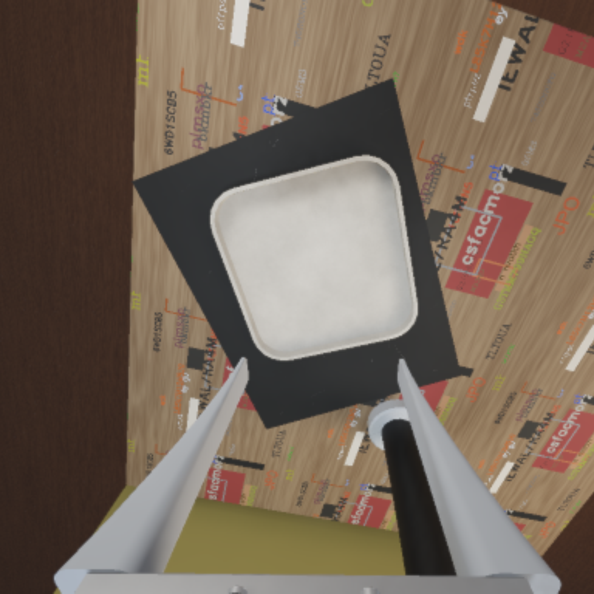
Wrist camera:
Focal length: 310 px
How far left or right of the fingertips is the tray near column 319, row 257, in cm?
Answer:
Left by 1.4 cm
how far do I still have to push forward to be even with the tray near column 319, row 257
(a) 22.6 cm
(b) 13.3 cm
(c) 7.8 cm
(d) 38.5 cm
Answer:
(a) 22.6 cm
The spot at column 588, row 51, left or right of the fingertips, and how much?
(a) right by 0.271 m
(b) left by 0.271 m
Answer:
(a) right by 0.271 m
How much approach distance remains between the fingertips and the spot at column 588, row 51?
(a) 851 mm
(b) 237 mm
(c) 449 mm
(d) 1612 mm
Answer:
(b) 237 mm
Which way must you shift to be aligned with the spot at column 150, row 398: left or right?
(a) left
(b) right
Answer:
(a) left
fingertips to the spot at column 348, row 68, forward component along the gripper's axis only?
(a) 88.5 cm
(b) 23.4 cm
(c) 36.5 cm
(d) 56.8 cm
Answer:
(b) 23.4 cm
